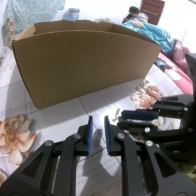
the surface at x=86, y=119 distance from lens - 5.6 in.
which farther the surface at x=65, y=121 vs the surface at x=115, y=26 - The surface at x=115, y=26.
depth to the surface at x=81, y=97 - 6.5 in.
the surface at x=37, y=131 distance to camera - 4.3 in.
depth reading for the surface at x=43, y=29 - 7.0 in.
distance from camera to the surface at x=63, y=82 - 4.7 in.
